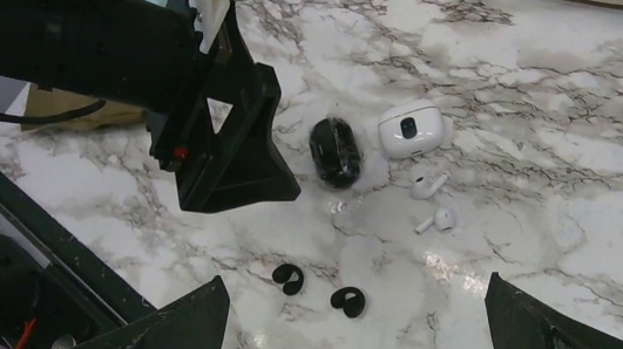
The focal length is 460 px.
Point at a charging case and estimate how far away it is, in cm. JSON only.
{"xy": [411, 129], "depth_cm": 36.6}
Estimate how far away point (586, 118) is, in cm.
34.8
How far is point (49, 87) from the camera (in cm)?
21.9
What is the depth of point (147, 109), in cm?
25.2
